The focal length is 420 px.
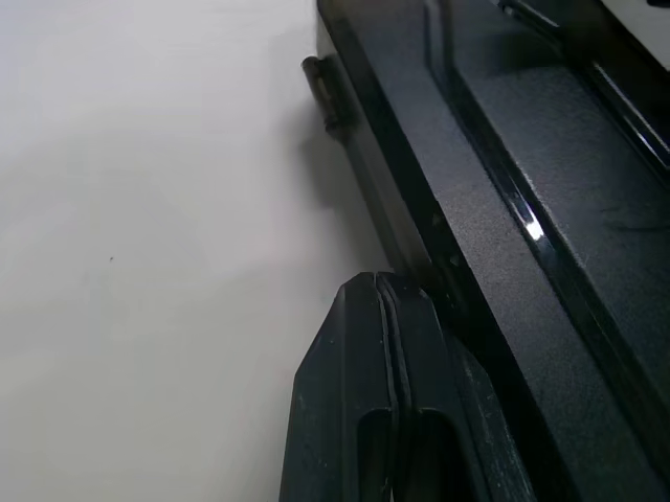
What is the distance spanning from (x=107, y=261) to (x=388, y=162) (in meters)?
0.08

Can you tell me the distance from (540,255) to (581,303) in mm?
11

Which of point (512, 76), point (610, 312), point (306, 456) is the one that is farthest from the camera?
point (512, 76)

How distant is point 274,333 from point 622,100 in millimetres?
100

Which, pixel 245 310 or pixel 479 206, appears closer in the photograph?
pixel 479 206

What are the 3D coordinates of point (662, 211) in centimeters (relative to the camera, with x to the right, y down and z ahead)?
(6.8, -0.9, 8.5)

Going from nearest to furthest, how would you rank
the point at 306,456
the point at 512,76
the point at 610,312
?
1. the point at 306,456
2. the point at 610,312
3. the point at 512,76

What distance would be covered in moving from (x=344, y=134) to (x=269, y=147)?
0.03 meters

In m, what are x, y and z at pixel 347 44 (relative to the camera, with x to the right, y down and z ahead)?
(0.003, -0.052, 0.103)

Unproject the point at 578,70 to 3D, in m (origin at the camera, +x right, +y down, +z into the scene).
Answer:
(0.060, -0.045, 0.100)

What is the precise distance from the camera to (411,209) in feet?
0.28

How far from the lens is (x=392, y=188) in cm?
9.1

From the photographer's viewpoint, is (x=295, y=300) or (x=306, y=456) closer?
(x=306, y=456)

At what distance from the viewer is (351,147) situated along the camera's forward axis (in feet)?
0.38

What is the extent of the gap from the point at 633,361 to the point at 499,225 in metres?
0.03

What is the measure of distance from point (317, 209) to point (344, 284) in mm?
42

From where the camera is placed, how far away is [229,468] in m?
0.09

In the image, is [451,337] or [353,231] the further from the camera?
[353,231]

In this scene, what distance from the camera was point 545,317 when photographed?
72mm

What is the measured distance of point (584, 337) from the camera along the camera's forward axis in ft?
0.23

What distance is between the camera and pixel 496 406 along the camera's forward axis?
62 mm

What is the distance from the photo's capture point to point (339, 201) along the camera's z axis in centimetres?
11.9

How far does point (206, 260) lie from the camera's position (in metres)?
0.11
